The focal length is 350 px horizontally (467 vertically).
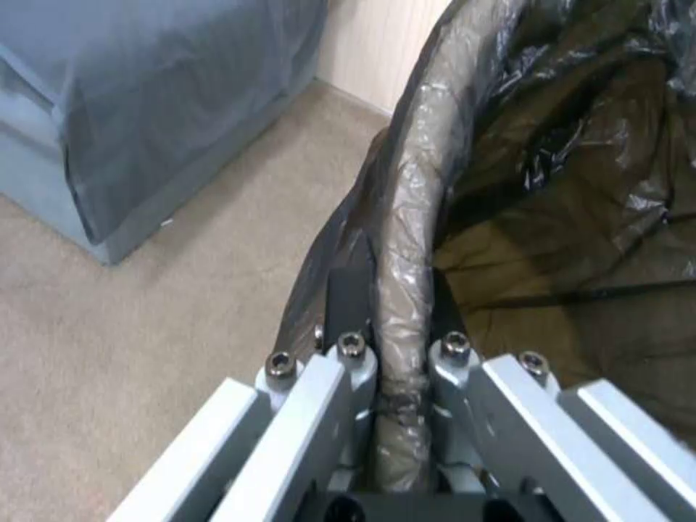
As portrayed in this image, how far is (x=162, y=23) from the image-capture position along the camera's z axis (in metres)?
0.506

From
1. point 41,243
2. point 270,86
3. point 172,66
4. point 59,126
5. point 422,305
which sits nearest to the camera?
point 422,305

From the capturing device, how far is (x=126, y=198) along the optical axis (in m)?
0.515

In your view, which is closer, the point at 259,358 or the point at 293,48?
the point at 259,358

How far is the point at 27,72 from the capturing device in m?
0.412

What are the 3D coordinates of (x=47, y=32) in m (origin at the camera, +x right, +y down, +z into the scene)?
(-0.359, -0.206, 0.420)

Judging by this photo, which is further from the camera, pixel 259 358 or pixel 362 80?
pixel 362 80

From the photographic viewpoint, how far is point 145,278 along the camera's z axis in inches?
24.09

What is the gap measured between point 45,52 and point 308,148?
0.569 meters

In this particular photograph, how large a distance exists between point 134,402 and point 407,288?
1.722 ft

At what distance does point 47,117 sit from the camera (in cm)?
42.9

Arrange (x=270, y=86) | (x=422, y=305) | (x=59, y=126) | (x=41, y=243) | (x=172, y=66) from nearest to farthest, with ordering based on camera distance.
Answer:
(x=422, y=305) < (x=59, y=126) < (x=172, y=66) < (x=41, y=243) < (x=270, y=86)

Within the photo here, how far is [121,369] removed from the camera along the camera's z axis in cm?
52.0

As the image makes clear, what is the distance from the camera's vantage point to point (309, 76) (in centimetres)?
104.5

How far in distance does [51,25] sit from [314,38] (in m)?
0.623

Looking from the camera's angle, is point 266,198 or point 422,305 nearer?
point 422,305

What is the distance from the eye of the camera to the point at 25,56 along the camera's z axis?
0.410m

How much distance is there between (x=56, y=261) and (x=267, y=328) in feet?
1.204

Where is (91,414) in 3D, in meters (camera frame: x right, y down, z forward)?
(-0.351, 0.157, 0.479)

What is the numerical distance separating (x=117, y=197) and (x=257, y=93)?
1.109 ft

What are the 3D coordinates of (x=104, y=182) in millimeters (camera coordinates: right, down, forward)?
(-327, -81, 472)

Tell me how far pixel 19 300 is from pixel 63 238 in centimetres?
10.8

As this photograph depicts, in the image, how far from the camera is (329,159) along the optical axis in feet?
2.998
